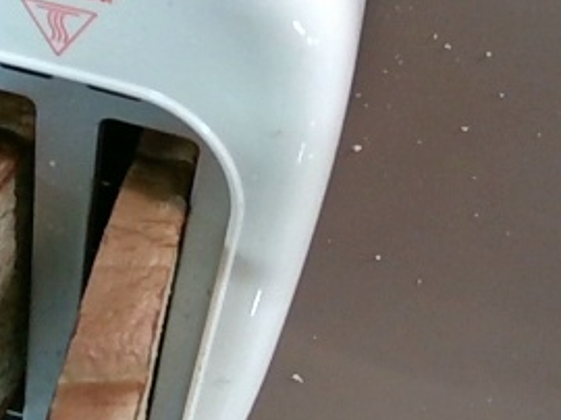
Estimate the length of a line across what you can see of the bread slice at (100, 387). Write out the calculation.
True size ~ 1.9 cm
Edge pixels: (60, 380), (147, 397)
Size in pixels = sqrt((147 - 60)**2 + (397 - 380)**2) = 89 px
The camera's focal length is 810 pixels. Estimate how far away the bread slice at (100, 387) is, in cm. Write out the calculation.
Distance = focal length * true size / size in pixels = 810 * 1.9 / 89 = 17.3 cm
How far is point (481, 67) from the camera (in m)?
0.337
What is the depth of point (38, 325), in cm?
24.1
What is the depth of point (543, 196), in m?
0.365
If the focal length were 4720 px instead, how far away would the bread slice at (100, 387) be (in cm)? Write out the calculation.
Distance = focal length * true size / size in pixels = 4720 * 1.9 / 89 = 100.8 cm
